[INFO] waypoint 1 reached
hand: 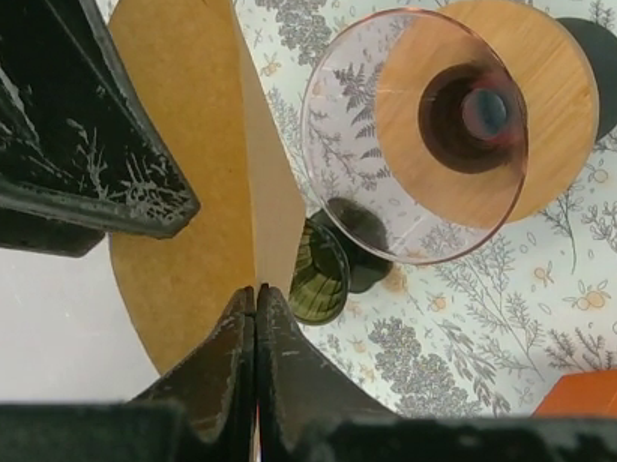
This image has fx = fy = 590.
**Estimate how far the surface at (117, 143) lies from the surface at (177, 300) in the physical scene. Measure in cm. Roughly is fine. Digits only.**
4

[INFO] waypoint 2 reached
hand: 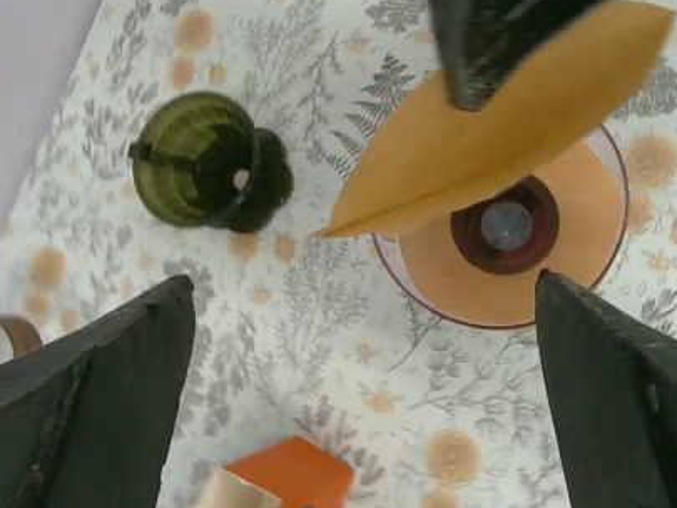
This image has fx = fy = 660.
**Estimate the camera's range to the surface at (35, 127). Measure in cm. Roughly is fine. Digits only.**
64

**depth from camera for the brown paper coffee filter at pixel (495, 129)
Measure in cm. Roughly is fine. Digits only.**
22

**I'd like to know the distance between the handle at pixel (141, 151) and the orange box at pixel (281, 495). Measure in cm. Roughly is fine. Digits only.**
28

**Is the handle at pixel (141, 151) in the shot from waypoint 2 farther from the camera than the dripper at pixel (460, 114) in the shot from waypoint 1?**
Yes.

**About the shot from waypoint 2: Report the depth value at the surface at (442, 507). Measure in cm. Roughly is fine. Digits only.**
49

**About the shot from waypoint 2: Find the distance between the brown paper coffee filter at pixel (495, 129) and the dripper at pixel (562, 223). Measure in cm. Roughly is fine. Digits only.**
14

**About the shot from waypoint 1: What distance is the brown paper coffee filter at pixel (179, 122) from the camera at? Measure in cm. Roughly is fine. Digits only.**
15

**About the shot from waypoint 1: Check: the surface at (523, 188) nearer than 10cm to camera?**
No.

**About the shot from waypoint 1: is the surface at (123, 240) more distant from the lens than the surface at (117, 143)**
Yes.

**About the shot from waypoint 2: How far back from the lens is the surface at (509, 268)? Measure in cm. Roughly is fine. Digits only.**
35

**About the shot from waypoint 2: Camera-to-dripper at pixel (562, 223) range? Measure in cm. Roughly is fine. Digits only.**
35

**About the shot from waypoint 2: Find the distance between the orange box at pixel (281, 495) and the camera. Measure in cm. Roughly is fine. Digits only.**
41

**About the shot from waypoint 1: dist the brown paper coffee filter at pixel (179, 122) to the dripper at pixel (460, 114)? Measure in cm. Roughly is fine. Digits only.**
23

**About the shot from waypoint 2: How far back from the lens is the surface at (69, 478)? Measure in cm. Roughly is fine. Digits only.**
9

